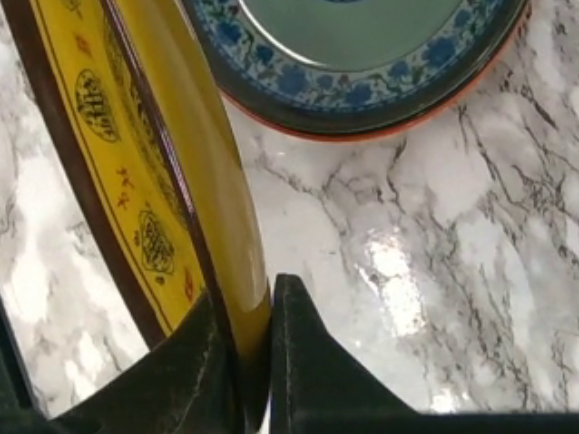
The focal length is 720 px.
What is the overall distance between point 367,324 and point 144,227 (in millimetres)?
141

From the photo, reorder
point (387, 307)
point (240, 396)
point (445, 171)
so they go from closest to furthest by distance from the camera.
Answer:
point (240, 396), point (445, 171), point (387, 307)

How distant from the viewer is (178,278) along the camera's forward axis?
0.200m

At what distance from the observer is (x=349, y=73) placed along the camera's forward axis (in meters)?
0.271

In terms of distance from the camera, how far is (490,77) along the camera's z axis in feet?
0.918

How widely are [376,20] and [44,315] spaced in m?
0.244

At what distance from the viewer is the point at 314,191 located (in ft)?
1.039

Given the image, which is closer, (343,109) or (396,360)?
(343,109)

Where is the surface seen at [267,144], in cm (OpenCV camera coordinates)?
(-1.0, -3.3, 32.1)

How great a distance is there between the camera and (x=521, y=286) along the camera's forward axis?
0.291 metres

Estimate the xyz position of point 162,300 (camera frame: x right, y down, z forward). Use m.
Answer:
(-0.037, 0.024, 0.207)

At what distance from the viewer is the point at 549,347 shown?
292 millimetres

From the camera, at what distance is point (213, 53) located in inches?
11.23

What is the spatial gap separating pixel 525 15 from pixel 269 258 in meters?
0.152

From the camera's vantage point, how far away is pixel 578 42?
0.871ft

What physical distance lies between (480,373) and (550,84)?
123 mm

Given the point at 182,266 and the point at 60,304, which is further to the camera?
the point at 60,304

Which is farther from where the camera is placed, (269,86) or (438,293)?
(438,293)

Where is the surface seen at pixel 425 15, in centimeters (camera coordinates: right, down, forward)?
(4.9, -7.2, 25.4)

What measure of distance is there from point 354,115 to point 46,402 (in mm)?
255

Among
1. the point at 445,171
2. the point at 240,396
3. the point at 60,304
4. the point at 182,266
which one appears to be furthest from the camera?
the point at 60,304

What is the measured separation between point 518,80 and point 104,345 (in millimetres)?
245

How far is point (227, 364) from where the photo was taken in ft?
0.334
